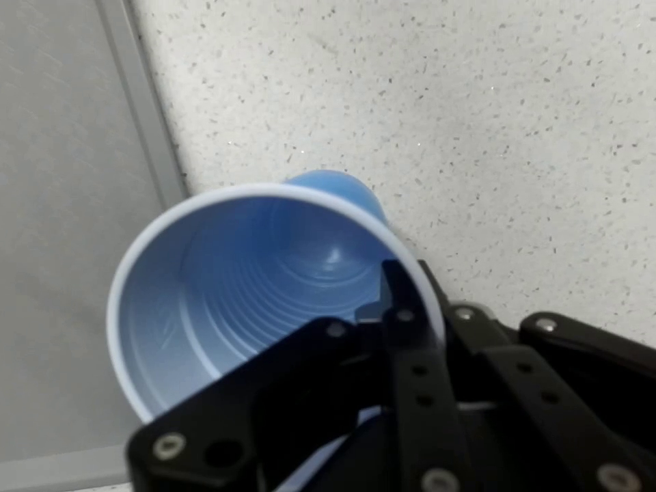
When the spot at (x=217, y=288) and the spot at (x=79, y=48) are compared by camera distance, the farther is the spot at (x=79, y=48).
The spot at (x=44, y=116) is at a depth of 10 inches.
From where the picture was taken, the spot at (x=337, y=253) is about 9 inches away.
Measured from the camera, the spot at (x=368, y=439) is 4 inches away.
